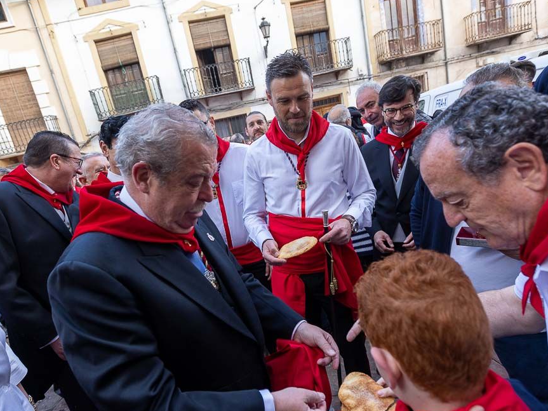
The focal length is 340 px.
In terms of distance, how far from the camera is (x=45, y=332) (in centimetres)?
220

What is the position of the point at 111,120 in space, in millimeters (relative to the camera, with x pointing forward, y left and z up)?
(2956, 1411, 731)

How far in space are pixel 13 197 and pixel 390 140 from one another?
3009mm

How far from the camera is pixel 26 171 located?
2.56 m

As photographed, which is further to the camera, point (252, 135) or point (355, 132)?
point (252, 135)

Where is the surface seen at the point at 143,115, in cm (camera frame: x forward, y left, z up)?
(134, 51, 35)

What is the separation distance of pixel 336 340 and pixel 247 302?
1.43 m

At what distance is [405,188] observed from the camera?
9.95 ft

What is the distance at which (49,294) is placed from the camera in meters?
1.15

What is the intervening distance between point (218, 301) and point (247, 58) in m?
13.9

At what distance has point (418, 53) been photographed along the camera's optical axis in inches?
572

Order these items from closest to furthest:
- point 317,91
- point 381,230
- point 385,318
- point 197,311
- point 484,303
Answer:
point 385,318
point 197,311
point 484,303
point 381,230
point 317,91

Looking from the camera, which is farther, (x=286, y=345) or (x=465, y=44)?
(x=465, y=44)

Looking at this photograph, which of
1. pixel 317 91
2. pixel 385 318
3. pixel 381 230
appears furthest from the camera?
pixel 317 91

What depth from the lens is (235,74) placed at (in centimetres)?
1411

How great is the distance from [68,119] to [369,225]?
13.7 metres

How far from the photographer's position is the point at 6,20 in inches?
483

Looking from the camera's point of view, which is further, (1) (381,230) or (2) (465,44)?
(2) (465,44)

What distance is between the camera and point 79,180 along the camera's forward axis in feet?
14.6

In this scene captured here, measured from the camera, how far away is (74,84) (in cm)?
1280

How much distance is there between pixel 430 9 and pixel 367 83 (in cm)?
1278

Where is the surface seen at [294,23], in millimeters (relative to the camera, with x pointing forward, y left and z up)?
(14104, -794, 7166)

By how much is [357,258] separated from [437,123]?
1.53 metres
